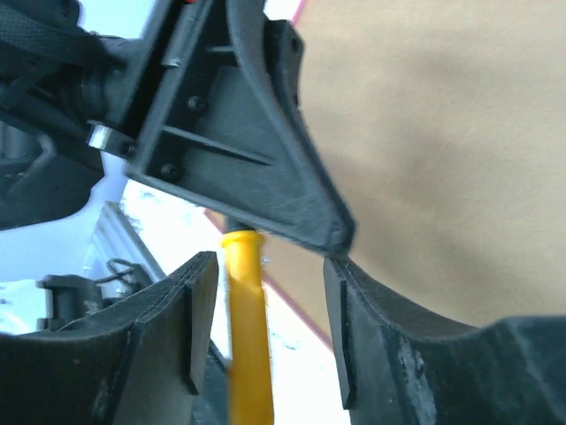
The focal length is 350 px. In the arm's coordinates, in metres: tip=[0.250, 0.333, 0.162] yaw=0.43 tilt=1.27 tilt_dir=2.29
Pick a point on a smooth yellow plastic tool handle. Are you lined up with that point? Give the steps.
Smooth yellow plastic tool handle: pixel (250, 371)
Where the gripper would land if lowered vertically: (271, 260)
Offset right in the image ≈ 0.010 m (measured parallel to the ground, though from here the point appears left of the landing spot)
Offset up in the image ≈ -0.041 m
Image right, in the arm's axes = (cos(yaw), sin(yaw)) = (cos(0.43), sin(0.43)) = (0.909, 0.417)
Image up, in the arm's axes = (-sin(yaw), cos(yaw)) = (-0.417, 0.909)
Move = offset right * image right + offset up * image up = 0.010 * (0.909, 0.417) + (-0.041) * (-0.417, 0.909) = (0.026, -0.033) m
Target = tip + move = (0.250, 0.333) + (0.026, -0.033) = (0.276, 0.300) m
Distance to move = sqrt(0.026^2 + (-0.033)^2) = 0.042 m
Lined up (within 0.02 m)? 0.042 >= 0.02, so no
